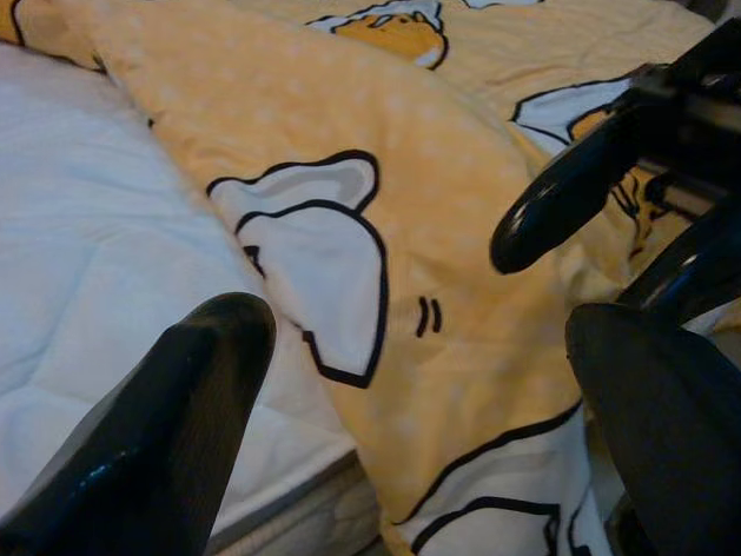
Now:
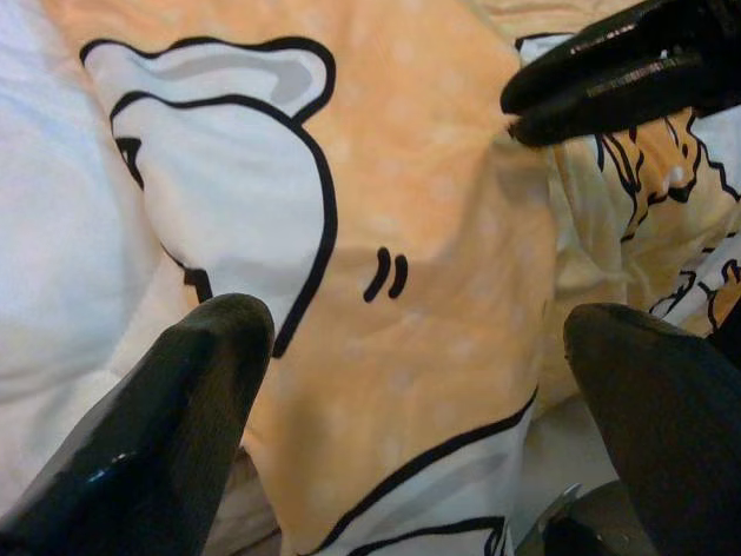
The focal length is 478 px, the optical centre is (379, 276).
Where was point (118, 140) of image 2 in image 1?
[244, 248]
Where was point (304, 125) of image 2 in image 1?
[363, 213]
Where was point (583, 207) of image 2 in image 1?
[590, 240]
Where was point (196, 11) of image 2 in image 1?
[277, 143]
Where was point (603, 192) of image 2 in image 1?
[609, 223]
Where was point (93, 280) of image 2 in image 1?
hidden
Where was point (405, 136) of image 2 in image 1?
[436, 212]
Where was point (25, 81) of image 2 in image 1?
[175, 214]
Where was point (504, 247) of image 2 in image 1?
[520, 285]
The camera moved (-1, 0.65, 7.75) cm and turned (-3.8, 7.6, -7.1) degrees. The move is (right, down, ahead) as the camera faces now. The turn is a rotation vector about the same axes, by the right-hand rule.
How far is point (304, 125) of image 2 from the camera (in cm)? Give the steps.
Same point in image 1: (363, 213)
Lens distortion: small
Corrected for the turn = (363, 213) rotated by (3.8, -7.6, 7.1) degrees = (309, 174)
Disparity in y = 174 − 125 = 49 px
Pixels from centre = 174 − 276 = -102 px
Depth = (focal length × move down − pixels from centre × move ahead) ÷ disparity = (478 × 0.65 − (-102) × 7.75) ÷ 49 = (310.7 − (-790.5)) ÷ 49 = 1101.2 ÷ 49 = 22.5 cm
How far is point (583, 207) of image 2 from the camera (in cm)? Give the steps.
Same point in image 1: (590, 240)
Lens distortion: small
Corrected for the turn = (590, 240) rotated by (3.8, -7.6, 7.1) degrees = (524, 232)
Disparity in x = 524 − 583 = -59 px
Pixels from centre = 524 − 379 = 145 px
Depth = (focal length × move right − pixels from centre × move ahead) ÷ disparity = (478 × (-1) − 145 × 7.75) ÷ (-59) = (-478 − 1123.75) ÷ (-59) = -1601.75 ÷ (-59) = 27.1 cm
